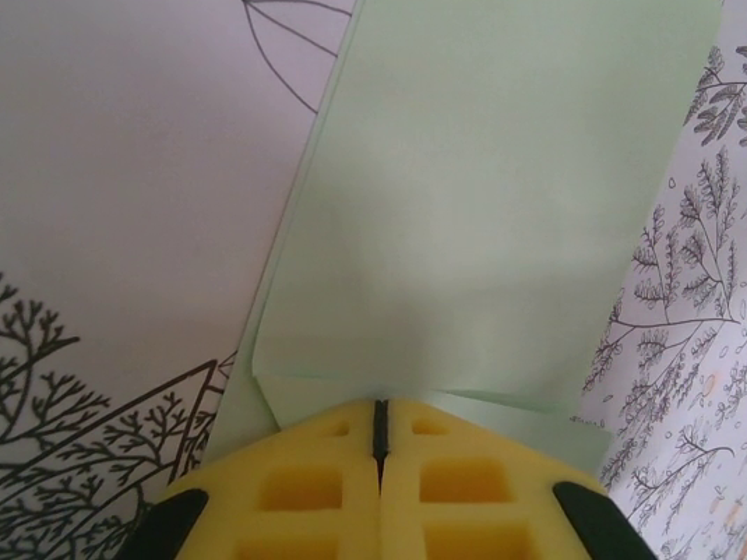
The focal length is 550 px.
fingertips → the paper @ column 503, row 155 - 5 cm
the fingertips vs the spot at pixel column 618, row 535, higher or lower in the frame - higher
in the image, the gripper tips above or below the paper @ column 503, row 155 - below
